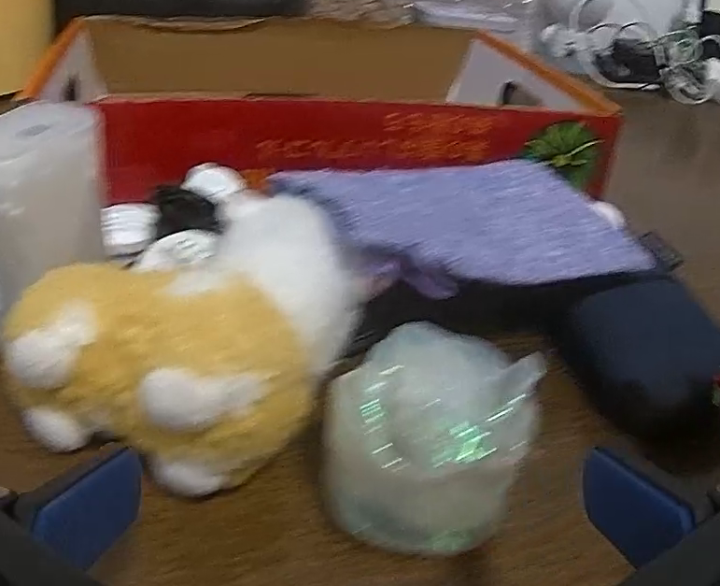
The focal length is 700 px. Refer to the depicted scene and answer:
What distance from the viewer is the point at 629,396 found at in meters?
0.244

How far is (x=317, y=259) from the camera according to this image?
8.89 inches

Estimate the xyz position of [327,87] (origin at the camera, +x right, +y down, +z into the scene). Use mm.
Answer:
(-27, -169, 557)

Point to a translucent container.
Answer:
(23, 215)

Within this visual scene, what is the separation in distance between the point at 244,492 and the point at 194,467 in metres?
0.026

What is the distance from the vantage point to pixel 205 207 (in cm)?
28.9

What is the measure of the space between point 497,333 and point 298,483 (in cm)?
12.1

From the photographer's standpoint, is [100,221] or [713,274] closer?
[100,221]

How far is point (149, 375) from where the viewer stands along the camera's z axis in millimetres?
181

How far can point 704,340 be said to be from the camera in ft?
0.858

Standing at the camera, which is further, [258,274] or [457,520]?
[258,274]

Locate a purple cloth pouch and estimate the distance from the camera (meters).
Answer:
(462, 224), 0.281 meters

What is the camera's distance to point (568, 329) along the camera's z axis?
0.282m

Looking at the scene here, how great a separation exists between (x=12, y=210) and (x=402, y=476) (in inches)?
6.40

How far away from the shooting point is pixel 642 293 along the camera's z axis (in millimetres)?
281

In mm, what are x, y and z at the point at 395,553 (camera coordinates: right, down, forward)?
(10, 78, 198)

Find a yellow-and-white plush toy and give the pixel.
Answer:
(173, 374)

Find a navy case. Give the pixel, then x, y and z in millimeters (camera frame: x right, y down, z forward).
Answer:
(640, 346), at (109, 21, 258)

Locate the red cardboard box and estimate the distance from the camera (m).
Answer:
(350, 140), 0.344 m

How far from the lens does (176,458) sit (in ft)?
0.628

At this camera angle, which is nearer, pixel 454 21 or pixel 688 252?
pixel 688 252

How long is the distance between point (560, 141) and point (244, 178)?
17.5 centimetres
